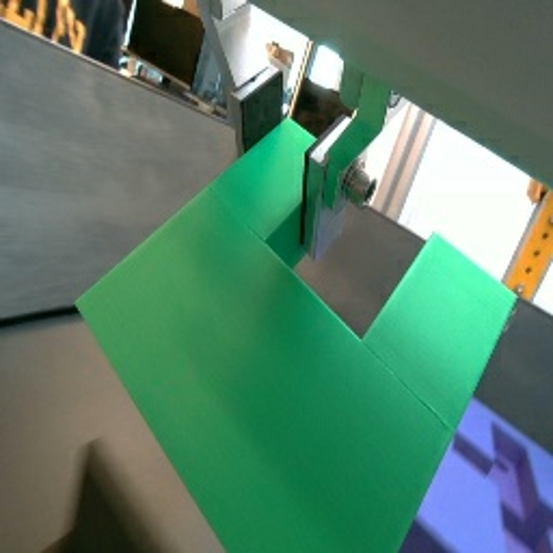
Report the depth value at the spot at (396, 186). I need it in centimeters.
About 60.5 centimeters.
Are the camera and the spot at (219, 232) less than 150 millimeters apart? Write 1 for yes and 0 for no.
1
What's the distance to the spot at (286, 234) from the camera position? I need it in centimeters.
About 12.8 centimeters.
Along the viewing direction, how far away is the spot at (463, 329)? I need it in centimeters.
About 10.4 centimeters.
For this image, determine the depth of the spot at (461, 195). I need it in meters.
About 0.602 meters.
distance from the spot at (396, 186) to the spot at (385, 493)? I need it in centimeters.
About 57.8 centimeters.
